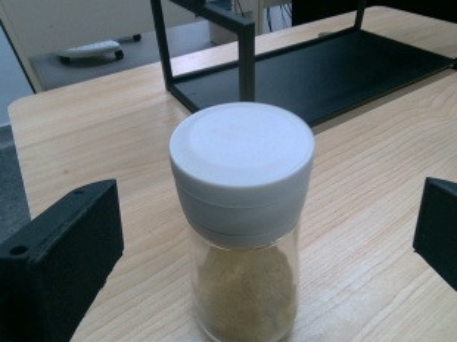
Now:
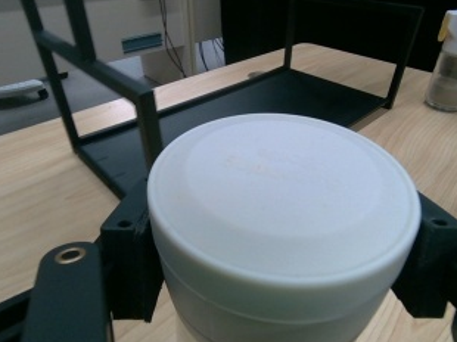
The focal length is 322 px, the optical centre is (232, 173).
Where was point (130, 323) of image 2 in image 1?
hidden
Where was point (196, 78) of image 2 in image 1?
[267, 37]
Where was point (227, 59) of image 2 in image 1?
[294, 22]
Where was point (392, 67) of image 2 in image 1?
out of view
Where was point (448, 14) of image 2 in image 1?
out of view
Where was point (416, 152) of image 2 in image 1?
out of view
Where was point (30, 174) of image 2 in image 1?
[134, 103]
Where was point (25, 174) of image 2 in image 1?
[131, 103]
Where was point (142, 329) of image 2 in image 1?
hidden
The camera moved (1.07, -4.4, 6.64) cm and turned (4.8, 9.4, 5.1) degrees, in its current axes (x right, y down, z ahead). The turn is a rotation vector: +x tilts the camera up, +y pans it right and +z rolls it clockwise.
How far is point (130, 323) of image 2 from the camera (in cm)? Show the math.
In image 1: hidden, so can't triangulate
Depth by eye ≈ 20.9 cm
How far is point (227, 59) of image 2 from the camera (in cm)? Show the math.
In image 1: (294, 22)
Lens distortion: small
With the camera's turn undone = (294, 22) rotated by (-4.8, -9.4, -5.1) degrees = (228, 53)
Disparity in y = 53 − 59 = -6 px, too small to triangulate
Depth by eye ≈ 166.1 cm
